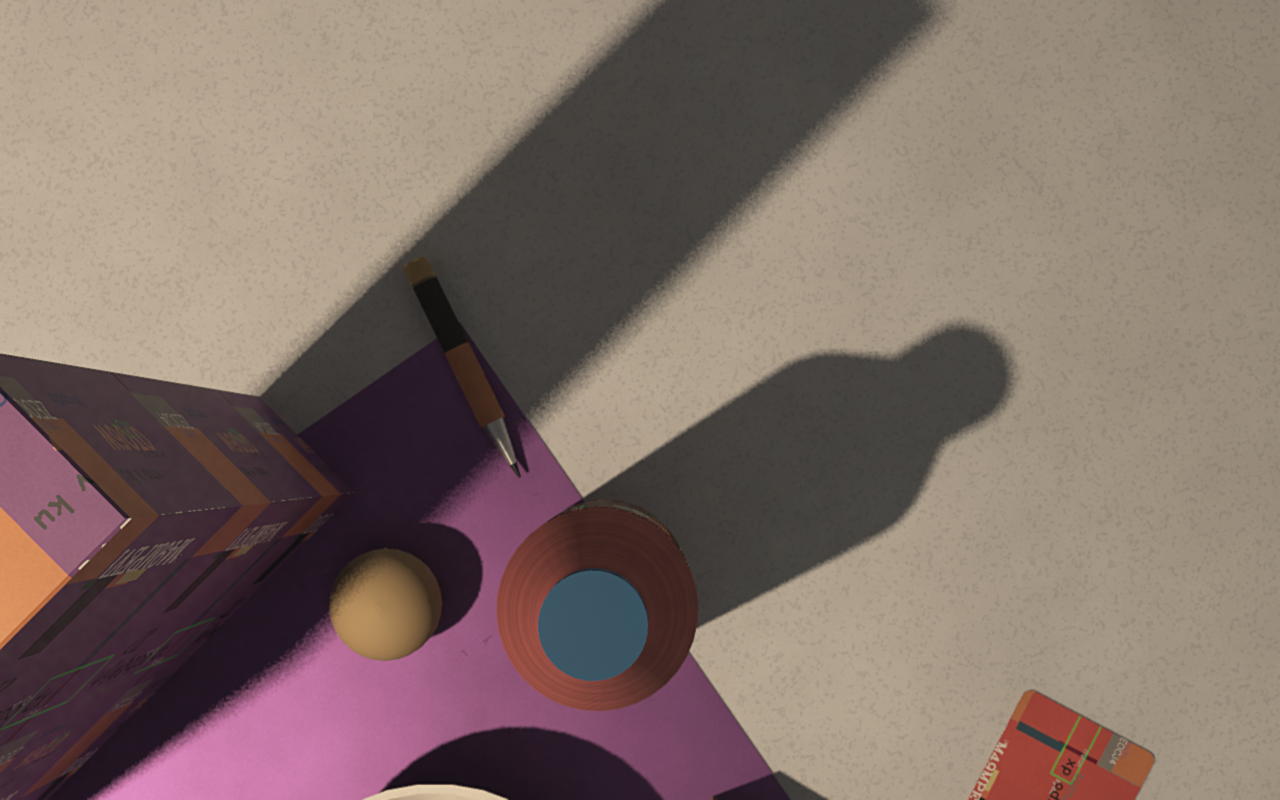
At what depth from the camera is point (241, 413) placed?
604 mm

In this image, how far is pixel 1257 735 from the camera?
66.7cm

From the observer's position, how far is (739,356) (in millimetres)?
672

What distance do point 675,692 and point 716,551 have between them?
0.177 feet

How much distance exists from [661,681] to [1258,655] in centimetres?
25.5

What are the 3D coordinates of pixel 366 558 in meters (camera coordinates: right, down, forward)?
(-0.097, 0.056, 0.640)

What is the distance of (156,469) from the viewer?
1.415 feet

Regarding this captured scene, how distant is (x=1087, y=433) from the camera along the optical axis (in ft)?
2.200

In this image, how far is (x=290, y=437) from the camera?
65.0 cm

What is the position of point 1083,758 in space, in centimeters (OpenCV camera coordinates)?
(16.3, 13.2, 66.6)

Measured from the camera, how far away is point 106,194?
673 mm

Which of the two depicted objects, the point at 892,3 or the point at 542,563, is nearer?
the point at 542,563

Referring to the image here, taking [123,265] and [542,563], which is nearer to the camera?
[542,563]

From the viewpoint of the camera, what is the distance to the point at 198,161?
0.674 meters

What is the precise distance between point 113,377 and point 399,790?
20.5 cm

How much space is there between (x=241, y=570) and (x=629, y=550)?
0.138 meters

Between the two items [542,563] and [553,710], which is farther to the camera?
[553,710]
